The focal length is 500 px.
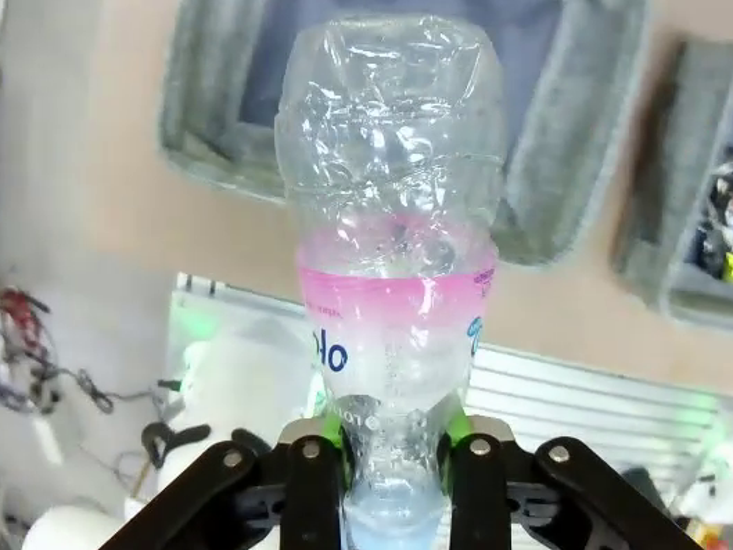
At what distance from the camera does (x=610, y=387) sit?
2.059 ft

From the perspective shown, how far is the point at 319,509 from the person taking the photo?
9.1 centimetres

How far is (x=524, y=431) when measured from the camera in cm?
65.7

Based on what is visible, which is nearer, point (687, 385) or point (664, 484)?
point (687, 385)

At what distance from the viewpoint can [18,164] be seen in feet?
4.23

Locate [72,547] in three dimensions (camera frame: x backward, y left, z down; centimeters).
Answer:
(-25.6, 19.3, 18.1)

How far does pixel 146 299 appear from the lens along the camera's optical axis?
1449 mm

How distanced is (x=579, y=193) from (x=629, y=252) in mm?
111

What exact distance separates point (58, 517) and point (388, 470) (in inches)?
11.81

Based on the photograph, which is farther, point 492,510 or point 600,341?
point 600,341

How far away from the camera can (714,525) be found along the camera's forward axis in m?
0.69

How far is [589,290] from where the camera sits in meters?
0.41

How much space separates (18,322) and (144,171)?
5.121 ft

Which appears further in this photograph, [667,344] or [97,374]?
[97,374]

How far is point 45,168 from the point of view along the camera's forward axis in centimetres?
129.8

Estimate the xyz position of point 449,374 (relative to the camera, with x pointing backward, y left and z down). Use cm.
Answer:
(-11.1, -1.9, 2.2)

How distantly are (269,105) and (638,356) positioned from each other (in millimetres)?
406
